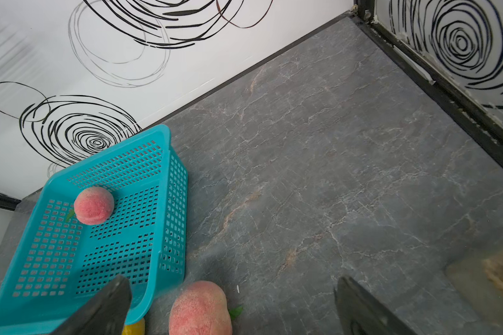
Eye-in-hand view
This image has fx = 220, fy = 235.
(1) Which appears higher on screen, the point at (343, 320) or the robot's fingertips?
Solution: The robot's fingertips
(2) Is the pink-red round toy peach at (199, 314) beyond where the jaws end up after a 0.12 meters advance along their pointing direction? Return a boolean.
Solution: False
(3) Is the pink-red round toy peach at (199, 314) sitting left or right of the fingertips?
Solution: left
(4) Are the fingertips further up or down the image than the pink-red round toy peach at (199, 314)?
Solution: Up
